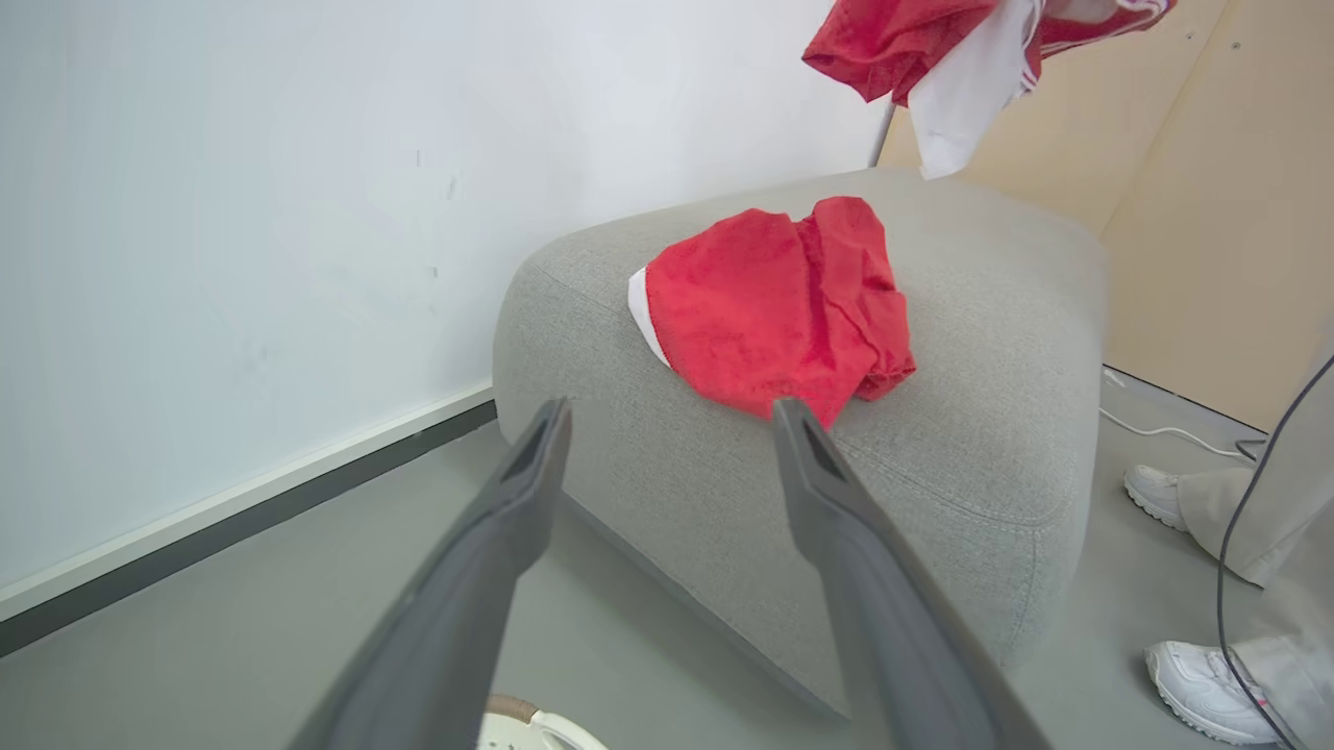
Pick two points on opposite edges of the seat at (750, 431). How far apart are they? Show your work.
Actual size ≈ 55.5 cm
Edges: (497, 407), (1094, 464)
Apparent size = √((1094 - 497)² + (464 - 407)²) = 600 px
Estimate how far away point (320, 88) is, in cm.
41.8
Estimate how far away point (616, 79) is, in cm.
65.0
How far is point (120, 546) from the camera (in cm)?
44.2
